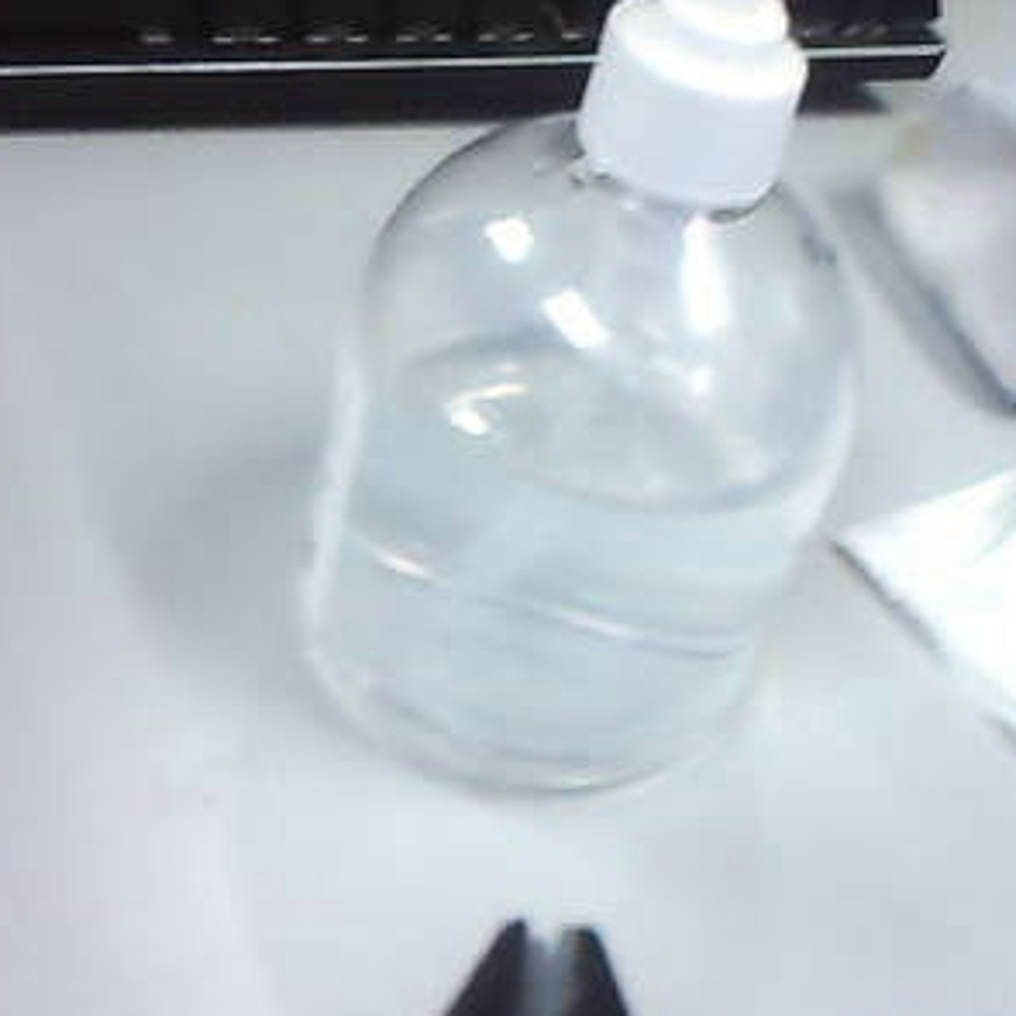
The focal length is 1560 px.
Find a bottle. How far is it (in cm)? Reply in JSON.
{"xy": [597, 363], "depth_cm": 22.2}
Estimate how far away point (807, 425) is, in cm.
24.0
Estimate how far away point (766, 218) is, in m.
0.237
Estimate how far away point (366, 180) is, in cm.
40.0
